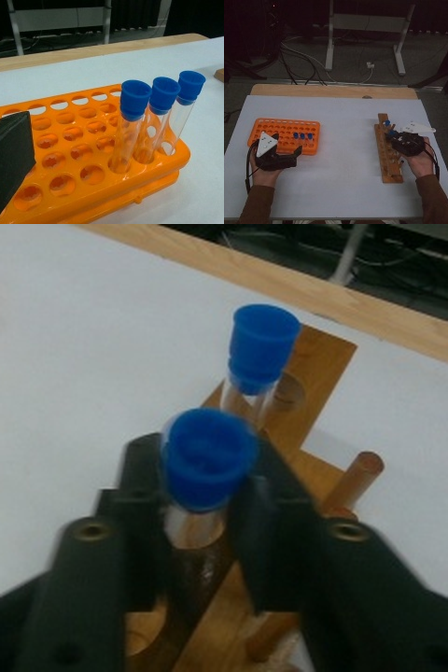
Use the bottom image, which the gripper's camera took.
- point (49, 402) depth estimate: 239 mm
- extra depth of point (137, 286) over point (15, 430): 112 mm
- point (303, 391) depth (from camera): 150 mm
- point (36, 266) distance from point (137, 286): 95 mm
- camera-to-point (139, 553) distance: 77 mm
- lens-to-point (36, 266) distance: 335 mm
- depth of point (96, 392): 250 mm
